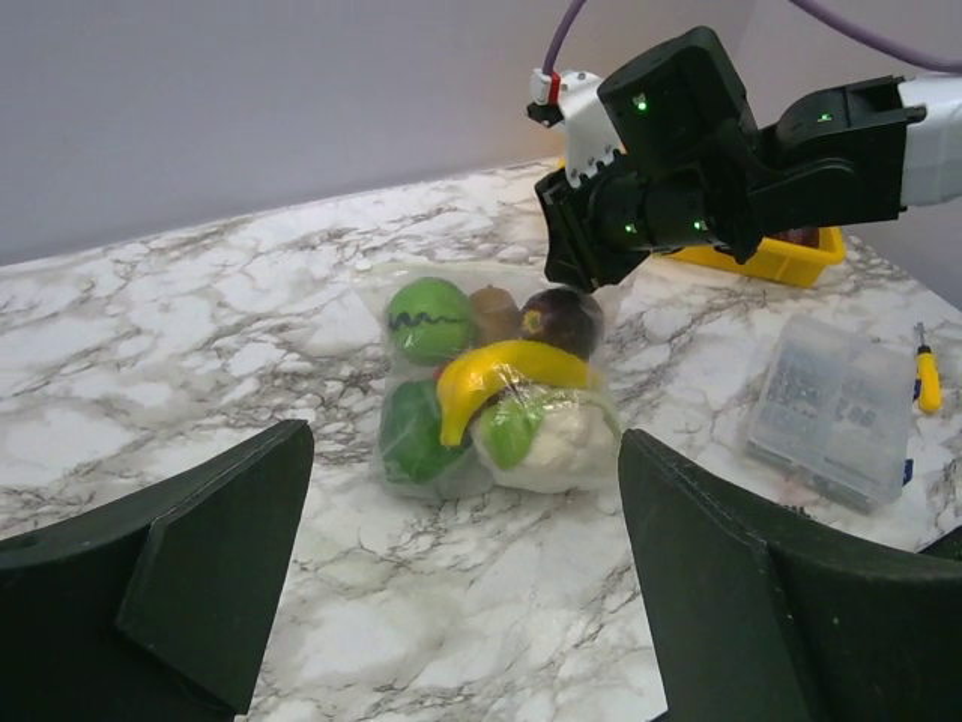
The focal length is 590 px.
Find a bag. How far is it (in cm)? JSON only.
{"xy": [496, 390], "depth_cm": 46.9}
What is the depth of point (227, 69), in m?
0.65
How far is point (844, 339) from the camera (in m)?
0.64
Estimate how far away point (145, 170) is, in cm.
68.8
